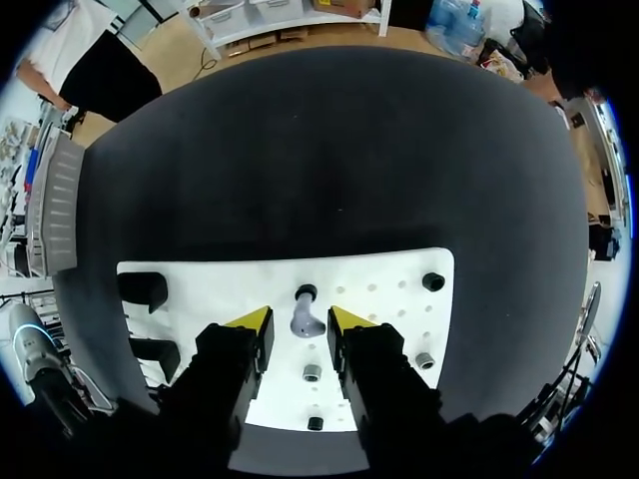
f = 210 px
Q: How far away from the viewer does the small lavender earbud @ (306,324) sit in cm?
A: 9.4
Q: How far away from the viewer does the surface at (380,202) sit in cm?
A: 13.0
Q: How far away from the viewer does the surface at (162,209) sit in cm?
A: 15.3
